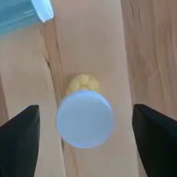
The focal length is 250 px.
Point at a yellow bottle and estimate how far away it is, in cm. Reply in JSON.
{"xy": [84, 124], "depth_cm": 11.2}
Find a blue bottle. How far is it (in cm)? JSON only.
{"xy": [0, 11], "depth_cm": 15.7}
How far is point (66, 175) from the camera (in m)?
0.184
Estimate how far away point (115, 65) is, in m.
0.168
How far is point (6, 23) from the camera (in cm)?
15.9
